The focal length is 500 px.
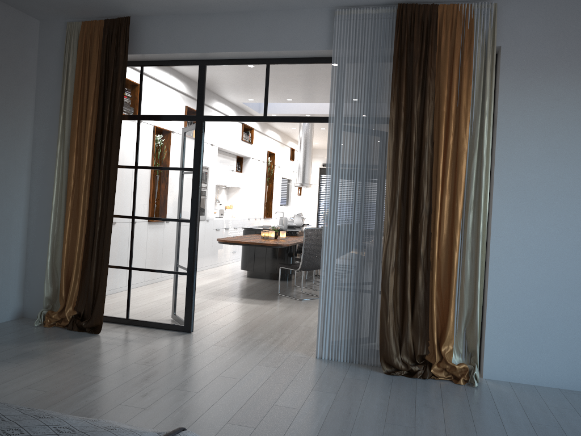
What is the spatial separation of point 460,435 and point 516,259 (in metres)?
1.61

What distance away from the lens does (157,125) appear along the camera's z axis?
5.10 metres

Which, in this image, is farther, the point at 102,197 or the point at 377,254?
the point at 102,197

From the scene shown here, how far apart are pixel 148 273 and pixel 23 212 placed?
4.71 ft

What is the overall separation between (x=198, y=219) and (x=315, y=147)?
12.4 metres

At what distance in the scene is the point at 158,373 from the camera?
3.77 metres

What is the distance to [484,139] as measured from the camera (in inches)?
157

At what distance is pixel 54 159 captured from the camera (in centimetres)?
514

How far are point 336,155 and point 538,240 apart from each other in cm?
177

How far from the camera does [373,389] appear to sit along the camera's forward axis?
368 centimetres

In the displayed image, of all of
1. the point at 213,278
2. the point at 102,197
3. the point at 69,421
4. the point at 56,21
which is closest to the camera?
the point at 69,421

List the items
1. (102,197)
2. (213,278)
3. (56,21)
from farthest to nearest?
(213,278) → (56,21) → (102,197)

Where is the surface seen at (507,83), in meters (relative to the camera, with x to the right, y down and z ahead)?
(1.76, -0.98, 4.07)

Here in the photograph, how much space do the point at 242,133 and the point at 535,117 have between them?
777cm

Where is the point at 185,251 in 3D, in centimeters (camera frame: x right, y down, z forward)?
(-105, 46, 500)

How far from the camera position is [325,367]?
414 centimetres

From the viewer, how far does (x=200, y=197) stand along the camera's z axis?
195 inches

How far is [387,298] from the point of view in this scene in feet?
13.3

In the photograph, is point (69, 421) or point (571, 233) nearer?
point (69, 421)

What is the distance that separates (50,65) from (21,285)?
229 cm

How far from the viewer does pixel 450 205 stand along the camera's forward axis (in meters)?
4.08

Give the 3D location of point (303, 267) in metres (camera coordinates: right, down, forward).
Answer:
(0.19, 0.89, 7.09)

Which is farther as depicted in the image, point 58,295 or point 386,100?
point 58,295
